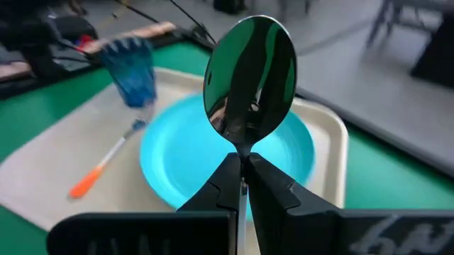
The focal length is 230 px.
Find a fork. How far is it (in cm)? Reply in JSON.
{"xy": [82, 187], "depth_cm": 32.9}
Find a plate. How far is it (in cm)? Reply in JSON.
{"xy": [185, 149], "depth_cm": 37.8}
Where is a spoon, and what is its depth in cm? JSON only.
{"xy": [250, 81], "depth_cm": 9.4}
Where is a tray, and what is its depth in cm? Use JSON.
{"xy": [45, 167], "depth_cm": 35.8}
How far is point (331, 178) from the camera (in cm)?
32.1
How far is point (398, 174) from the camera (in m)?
0.340
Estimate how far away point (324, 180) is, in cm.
33.1
